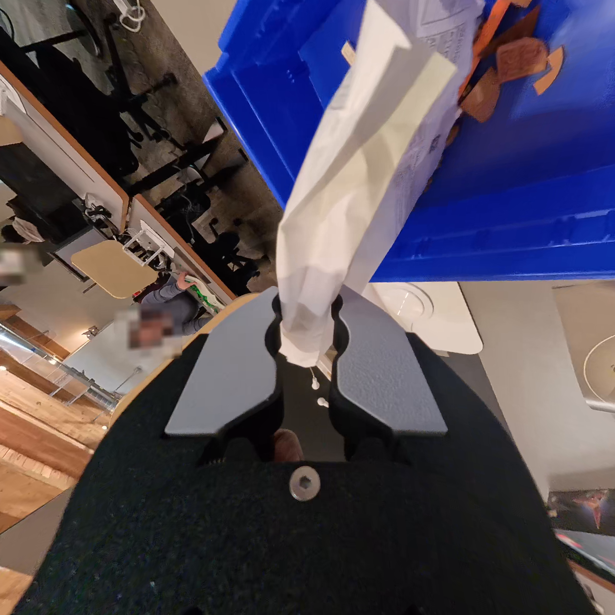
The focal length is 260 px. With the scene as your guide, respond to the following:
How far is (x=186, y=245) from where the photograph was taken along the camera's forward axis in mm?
1303

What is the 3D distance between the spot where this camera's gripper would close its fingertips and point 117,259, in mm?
1579

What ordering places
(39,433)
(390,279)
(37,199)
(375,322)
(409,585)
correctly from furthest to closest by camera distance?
(39,433)
(37,199)
(390,279)
(375,322)
(409,585)

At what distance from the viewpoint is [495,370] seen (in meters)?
0.394

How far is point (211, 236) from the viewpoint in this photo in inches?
106.29

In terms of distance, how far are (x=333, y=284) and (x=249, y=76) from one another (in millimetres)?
226

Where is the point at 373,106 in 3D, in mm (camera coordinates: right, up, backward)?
(17, 53, -68)

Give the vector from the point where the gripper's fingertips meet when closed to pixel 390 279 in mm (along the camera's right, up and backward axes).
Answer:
(77, 16, -93)

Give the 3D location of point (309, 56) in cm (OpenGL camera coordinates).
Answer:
(0.2, 23.2, -23.8)

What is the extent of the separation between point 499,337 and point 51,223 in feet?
8.008

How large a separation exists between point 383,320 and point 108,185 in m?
1.486

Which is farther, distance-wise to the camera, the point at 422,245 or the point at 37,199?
the point at 37,199

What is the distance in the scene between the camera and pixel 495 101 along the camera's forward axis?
182mm

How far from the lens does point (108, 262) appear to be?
4.340 feet

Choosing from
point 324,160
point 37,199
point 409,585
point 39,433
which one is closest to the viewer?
point 409,585

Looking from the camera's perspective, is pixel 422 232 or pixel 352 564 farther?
pixel 422 232

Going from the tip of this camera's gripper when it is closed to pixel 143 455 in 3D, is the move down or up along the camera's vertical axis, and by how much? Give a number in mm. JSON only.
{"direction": "down", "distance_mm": 43}

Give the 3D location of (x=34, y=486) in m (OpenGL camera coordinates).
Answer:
(-3.192, -2.092, -3.013)

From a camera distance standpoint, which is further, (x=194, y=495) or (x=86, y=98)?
(x=86, y=98)

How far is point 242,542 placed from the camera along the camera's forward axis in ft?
0.139

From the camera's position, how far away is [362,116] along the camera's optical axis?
69mm

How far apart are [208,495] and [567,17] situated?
0.908ft

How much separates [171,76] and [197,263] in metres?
1.107

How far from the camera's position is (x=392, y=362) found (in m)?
0.081

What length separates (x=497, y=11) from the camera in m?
0.152

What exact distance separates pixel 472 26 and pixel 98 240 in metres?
2.177

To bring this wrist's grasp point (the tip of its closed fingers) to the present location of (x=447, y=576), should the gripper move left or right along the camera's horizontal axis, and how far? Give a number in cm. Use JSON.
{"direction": "right", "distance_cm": 2.2}
